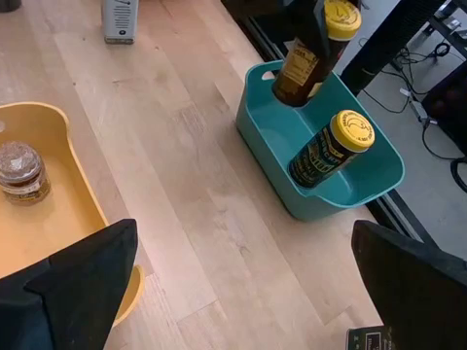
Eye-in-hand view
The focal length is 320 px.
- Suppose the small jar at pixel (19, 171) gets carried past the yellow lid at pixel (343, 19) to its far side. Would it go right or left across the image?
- right
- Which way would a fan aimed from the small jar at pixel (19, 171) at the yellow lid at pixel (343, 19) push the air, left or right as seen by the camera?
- right
